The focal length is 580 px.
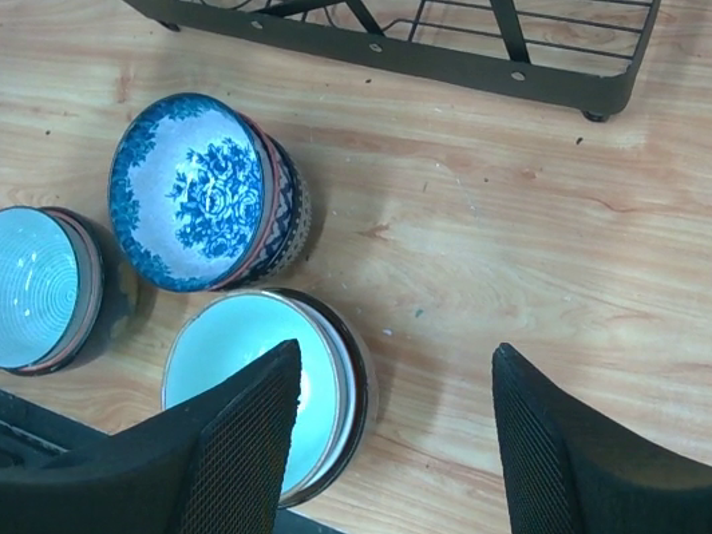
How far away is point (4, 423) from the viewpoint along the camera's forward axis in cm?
54.0

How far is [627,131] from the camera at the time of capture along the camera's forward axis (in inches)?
13.75

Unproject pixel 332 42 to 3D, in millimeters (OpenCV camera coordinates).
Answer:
(-14, -150, 391)

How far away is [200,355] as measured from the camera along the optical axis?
36.1 centimetres

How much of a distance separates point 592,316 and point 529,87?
0.14 meters

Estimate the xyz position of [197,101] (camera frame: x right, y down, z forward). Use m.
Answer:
(-0.093, -0.099, 0.356)

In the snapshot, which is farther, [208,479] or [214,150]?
[214,150]

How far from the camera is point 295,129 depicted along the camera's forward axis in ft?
1.48

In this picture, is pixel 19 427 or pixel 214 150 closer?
pixel 214 150

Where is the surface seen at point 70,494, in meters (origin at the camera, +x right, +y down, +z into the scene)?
(-0.025, 0.020, 0.054)

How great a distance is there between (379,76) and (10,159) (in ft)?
1.22

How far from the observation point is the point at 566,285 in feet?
1.15

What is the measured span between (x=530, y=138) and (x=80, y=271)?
0.31 m

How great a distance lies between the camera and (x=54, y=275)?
0.44m

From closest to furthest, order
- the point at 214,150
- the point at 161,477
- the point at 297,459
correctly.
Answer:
the point at 161,477 → the point at 297,459 → the point at 214,150

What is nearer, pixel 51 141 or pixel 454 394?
pixel 454 394

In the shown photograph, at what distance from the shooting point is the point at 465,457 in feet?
1.18

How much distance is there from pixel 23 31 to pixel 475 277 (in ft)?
1.69

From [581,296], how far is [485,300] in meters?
0.06

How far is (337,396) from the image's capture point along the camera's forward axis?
0.31 meters

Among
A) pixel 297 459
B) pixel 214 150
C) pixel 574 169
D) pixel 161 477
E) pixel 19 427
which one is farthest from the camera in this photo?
pixel 19 427

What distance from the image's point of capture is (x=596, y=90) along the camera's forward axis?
31.0 cm

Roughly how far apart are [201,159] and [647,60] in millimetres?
299
